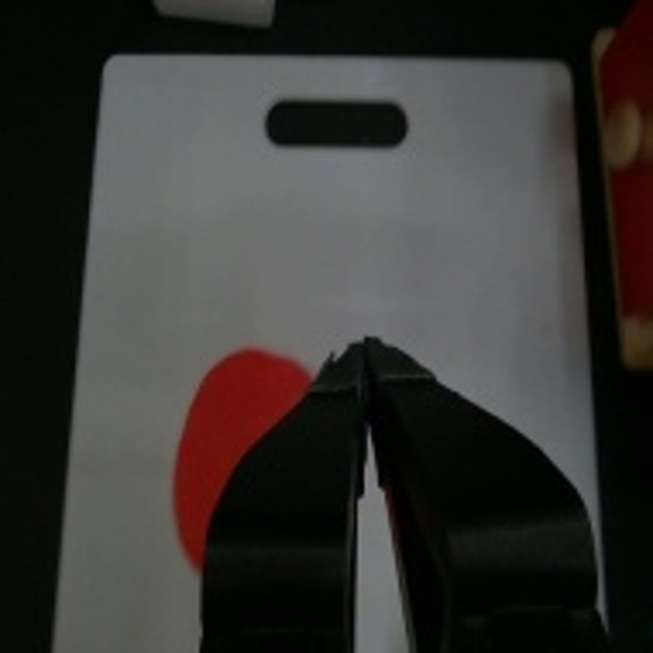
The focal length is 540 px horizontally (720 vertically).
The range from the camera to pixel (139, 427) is 28 centimetres.
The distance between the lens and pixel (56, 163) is 31 centimetres.
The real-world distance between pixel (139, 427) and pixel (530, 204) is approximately 23 centimetres.
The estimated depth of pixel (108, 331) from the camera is 29 centimetres.
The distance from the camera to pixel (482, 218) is 30 centimetres.
